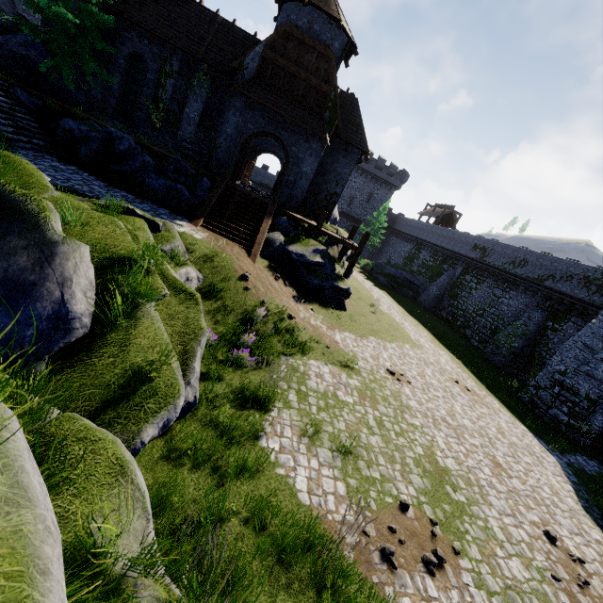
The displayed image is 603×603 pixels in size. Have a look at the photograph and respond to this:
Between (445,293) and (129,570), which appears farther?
(445,293)

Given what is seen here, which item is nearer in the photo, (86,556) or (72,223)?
(86,556)

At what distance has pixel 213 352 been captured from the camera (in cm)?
909

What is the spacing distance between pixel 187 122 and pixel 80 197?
13.6 m

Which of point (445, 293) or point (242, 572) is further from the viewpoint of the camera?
point (445, 293)

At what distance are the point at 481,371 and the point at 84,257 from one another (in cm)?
2486

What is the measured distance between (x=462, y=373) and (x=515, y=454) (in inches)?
276

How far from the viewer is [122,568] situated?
10.1 ft

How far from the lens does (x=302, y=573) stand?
4.77 meters

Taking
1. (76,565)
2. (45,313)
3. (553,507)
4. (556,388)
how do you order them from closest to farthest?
1. (76,565)
2. (45,313)
3. (553,507)
4. (556,388)

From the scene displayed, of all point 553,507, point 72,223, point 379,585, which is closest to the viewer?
point 379,585

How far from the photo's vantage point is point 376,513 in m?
6.51

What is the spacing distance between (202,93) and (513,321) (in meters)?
31.4

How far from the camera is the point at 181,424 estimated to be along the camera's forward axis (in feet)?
20.9

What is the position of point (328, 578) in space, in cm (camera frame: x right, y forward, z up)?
(43, 486, -445)

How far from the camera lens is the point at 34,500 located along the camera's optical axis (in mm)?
1704

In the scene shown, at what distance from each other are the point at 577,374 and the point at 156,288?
76.7 feet

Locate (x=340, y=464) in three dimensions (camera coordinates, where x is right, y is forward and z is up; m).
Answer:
(0.95, 7.32, -3.97)

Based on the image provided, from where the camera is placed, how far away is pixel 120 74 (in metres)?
19.2

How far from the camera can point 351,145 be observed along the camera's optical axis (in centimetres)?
2189

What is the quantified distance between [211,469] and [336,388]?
554cm

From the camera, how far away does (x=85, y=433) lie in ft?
12.0

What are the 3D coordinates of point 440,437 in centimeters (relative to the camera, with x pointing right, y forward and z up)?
(488, 1059, -478)
